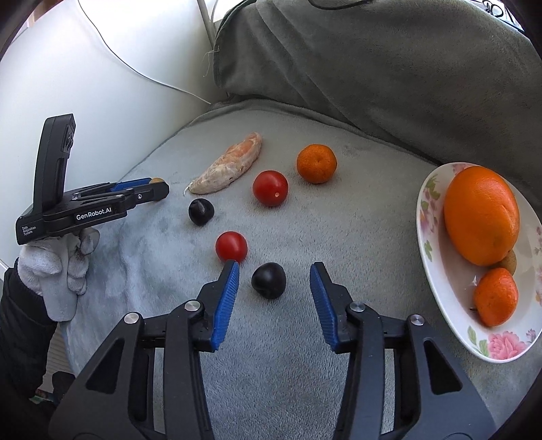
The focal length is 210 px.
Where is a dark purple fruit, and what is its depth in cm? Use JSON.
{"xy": [200, 210], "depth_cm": 18.2}
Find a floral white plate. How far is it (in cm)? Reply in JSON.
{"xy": [441, 257], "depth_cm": 10.5}
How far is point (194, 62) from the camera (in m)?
0.300
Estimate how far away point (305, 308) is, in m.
0.124
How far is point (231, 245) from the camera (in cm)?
14.4
